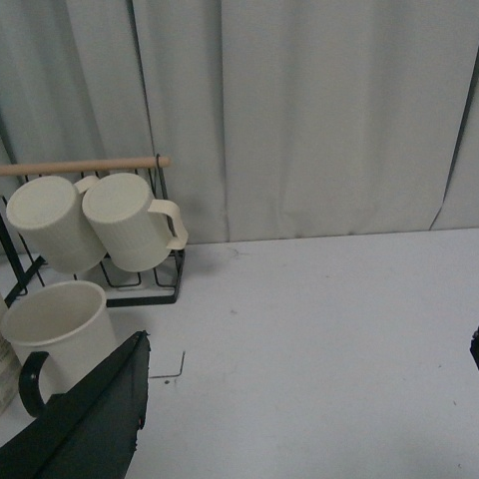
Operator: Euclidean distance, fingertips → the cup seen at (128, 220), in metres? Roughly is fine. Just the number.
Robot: 0.35
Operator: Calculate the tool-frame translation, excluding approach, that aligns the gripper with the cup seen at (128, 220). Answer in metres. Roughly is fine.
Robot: 0.15 to the left, 0.12 down
